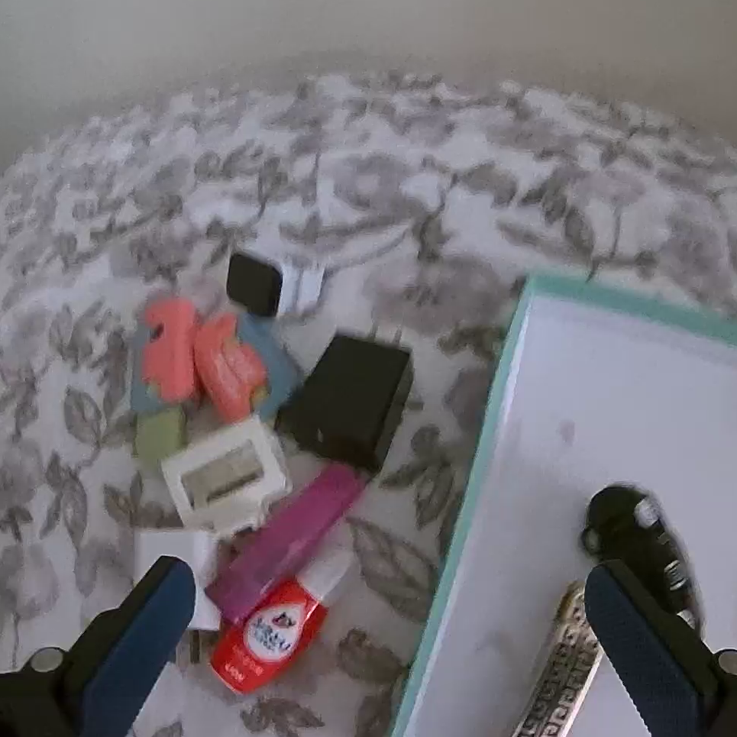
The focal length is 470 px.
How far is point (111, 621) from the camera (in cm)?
7.4
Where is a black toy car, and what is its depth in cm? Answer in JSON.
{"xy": [644, 542], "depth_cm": 14.7}
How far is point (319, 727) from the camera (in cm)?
16.3
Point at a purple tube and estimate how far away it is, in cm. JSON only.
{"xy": [292, 542], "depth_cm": 18.3}
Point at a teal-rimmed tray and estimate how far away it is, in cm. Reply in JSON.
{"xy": [490, 435], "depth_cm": 17.8}
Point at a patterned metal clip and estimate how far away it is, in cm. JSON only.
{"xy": [551, 693], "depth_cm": 14.2}
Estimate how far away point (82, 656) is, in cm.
6.3
